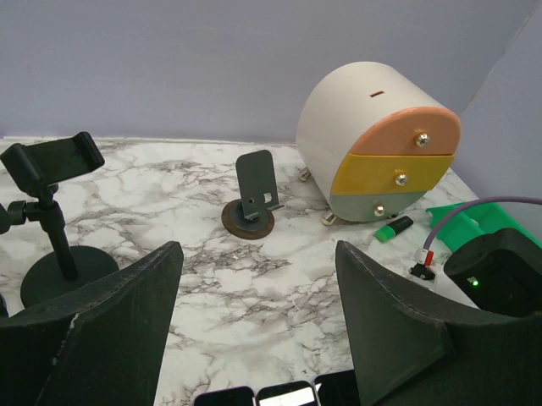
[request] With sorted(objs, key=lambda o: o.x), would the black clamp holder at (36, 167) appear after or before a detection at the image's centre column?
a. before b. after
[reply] a.
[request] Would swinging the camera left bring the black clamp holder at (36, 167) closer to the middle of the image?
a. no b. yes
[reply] b.
